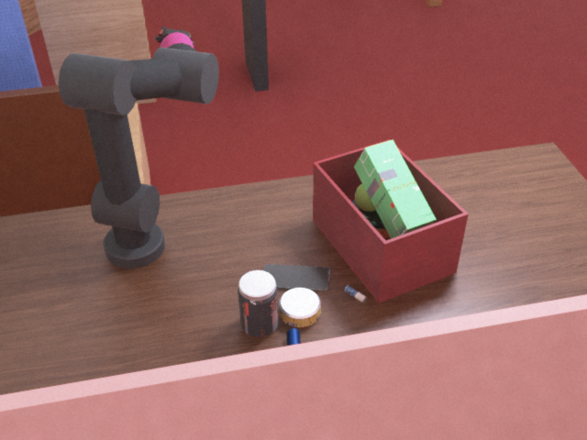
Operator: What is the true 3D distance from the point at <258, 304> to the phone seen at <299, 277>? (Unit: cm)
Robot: 20 cm
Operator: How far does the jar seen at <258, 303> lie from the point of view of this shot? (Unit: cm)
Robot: 134 cm
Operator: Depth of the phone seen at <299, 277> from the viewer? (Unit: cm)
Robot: 153 cm
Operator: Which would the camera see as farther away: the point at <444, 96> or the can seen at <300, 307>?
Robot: the point at <444, 96>
